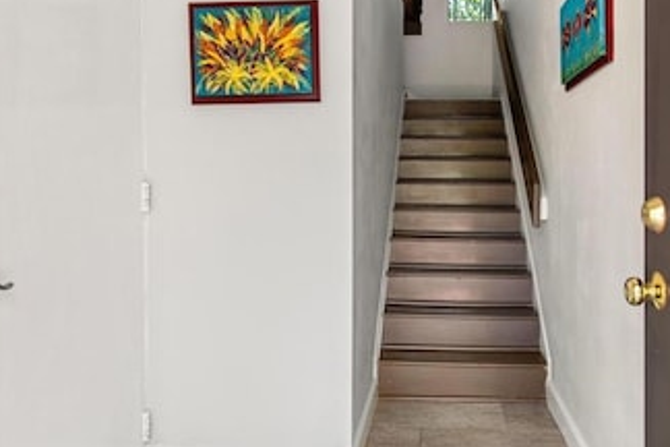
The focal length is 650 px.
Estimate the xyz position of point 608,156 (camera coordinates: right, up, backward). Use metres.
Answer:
(0.91, 0.22, -2.04)

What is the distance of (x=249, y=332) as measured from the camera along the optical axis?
2617mm

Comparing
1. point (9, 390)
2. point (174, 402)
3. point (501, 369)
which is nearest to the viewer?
point (9, 390)

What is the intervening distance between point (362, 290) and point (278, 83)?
3.29 ft

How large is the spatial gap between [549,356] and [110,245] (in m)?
2.24

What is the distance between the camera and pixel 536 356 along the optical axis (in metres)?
3.48

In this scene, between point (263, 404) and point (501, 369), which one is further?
point (501, 369)

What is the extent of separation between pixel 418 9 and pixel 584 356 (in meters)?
5.13

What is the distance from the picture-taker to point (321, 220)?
8.32 feet

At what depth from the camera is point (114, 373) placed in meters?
2.44

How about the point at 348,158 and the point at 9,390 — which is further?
the point at 348,158

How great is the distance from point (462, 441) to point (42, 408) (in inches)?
67.0

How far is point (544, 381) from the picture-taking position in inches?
132

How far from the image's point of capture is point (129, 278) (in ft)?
8.28

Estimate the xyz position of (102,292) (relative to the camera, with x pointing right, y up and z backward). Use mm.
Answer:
(-772, -224, -2334)

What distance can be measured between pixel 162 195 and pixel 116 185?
0.76 ft

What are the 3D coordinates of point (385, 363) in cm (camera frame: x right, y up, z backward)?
(28, -73, -351)

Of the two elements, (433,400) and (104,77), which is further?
(433,400)

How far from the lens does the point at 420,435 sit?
300 centimetres

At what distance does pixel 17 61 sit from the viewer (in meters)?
1.84

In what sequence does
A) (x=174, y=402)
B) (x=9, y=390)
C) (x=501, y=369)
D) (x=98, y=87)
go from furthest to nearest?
(x=501, y=369)
(x=174, y=402)
(x=98, y=87)
(x=9, y=390)

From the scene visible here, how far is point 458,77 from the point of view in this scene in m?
6.72

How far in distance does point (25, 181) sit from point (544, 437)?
2324 millimetres
